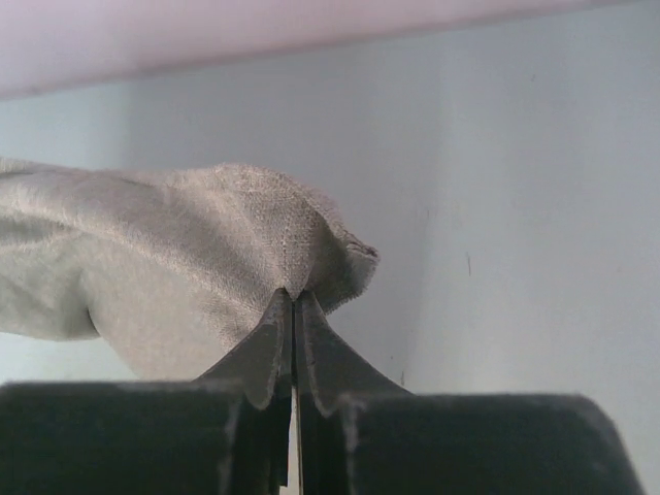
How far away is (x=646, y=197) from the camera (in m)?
0.478

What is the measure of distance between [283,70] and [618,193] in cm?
43.7

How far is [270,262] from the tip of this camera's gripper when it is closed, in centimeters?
1.4

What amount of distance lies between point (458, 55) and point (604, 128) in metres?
0.192

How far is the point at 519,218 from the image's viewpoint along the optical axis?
0.494 metres

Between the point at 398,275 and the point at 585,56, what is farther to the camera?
the point at 585,56

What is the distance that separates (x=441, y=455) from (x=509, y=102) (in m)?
0.580

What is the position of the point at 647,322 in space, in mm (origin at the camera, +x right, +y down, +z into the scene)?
(300, 71, 440)

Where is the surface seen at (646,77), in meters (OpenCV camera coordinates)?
(0.353, -0.190, 0.520)

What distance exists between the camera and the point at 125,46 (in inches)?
23.85

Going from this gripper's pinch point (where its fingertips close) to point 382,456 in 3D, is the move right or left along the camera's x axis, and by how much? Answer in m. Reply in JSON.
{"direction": "right", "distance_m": 0.016}

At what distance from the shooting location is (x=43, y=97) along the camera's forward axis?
0.701m

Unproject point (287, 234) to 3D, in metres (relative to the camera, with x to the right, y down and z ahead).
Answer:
(-0.014, -0.004, 0.143)

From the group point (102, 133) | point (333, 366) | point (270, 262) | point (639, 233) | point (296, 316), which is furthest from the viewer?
point (102, 133)

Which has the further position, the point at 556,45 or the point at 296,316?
the point at 556,45

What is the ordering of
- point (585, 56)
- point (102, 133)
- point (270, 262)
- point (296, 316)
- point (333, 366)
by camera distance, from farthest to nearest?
point (102, 133) → point (585, 56) → point (270, 262) → point (296, 316) → point (333, 366)

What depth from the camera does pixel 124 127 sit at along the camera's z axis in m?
0.646

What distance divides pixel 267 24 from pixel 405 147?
24.4cm

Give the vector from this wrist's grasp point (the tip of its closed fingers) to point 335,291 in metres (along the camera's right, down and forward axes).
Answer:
(0.014, -0.002, 0.004)

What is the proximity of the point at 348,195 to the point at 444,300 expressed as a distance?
167 mm

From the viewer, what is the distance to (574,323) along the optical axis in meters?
0.451

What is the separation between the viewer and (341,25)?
57.8 centimetres

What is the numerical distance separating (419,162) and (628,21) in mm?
298

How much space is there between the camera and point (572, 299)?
0.459 meters

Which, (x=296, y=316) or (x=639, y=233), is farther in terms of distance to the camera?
(x=639, y=233)

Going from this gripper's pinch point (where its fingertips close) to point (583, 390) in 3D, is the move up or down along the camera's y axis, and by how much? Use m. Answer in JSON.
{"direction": "down", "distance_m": 0.117}

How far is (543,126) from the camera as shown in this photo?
0.523 m
